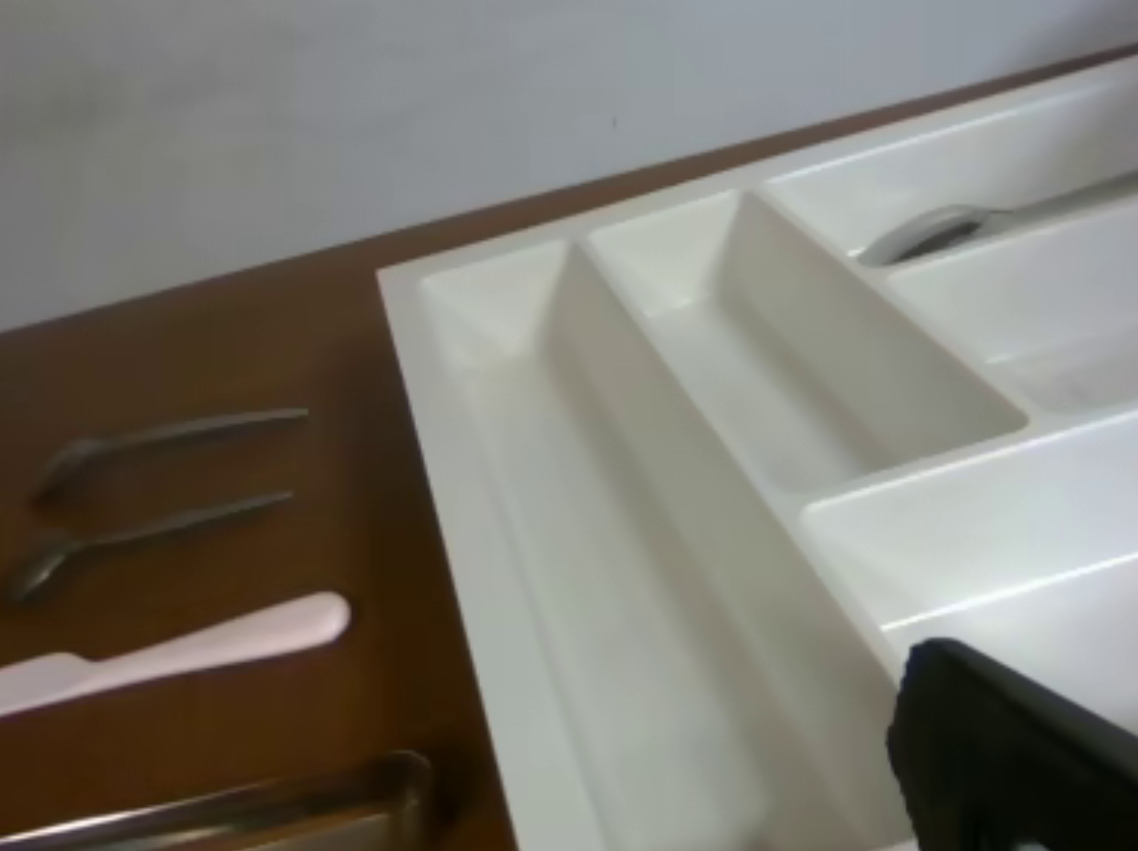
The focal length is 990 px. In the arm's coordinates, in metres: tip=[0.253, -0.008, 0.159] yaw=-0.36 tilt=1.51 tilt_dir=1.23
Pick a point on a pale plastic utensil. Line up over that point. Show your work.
Pale plastic utensil: at (297, 623)
Spot straight below the gripper: below the image
Gap right in the image ≈ -0.085 m
Gap up in the image ≈ 0.184 m
Image right, in the arm's axes = (cos(yaw), sin(yaw)) = (cos(-0.36), sin(-0.36)) = (0.936, -0.352)
Image up, in the arm's axes = (-sin(yaw), cos(yaw)) = (0.352, 0.936)
Move = gap right · image right + gap up · image up = -0.085 · (0.936, -0.352) + 0.184 · (0.352, 0.936) = (-0.015, 0.202) m
Goal = tip + move = (0.253, -0.008) + (-0.015, 0.202) = (0.238, 0.194) m
Distance to move = √((-0.015)² + 0.202²) = 0.203 m
Lined up before the move (within 0.02 m)? 0.203 ≥ 0.02, so no
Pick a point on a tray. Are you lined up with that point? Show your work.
Tray: at (1029, 446)
Spot straight below the gripper: below the image
Gap right in the image ≈ 0.143 m
Gap up in the image ≈ 0.157 m
Image right, in the arm's axes = (cos(yaw), sin(yaw)) = (cos(-0.36), sin(-0.36)) = (0.936, -0.352)
Image up, in the arm's axes = (-sin(yaw), cos(yaw)) = (0.352, 0.936)
Move = gap right · image right + gap up · image up = 0.143 · (0.936, -0.352) + 0.157 · (0.352, 0.936) = (0.189, 0.097) m
Goal = tip + move = (0.253, -0.008) + (0.189, 0.097) = (0.442, 0.089) m
Distance to move = √(0.189² + 0.097²) = 0.212 m
Lined up (within 0.02 m)? 0.212 ≥ 0.02, so no
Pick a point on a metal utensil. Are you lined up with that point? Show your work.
Metal utensil: at (312, 831)
Spot straight below the gripper: below the image
Gap right in the image ≈ -0.071 m
Gap up in the image ≈ 0.104 m
Image right, in the arm's axes = (cos(yaw), sin(yaw)) = (cos(-0.36), sin(-0.36)) = (0.936, -0.352)
Image up, in the arm's axes = (-sin(yaw), cos(yaw)) = (0.352, 0.936)
Move = gap right · image right + gap up · image up = -0.071 · (0.936, -0.352) + 0.104 · (0.352, 0.936) = (-0.030, 0.122) m
Goal = tip + move = (0.253, -0.008) + (-0.030, 0.122) = (0.223, 0.114) m
Distance to move = √((-0.030)² + 0.122²) = 0.126 m
Lined up (within 0.02 m)? 0.126 ≥ 0.02, so no
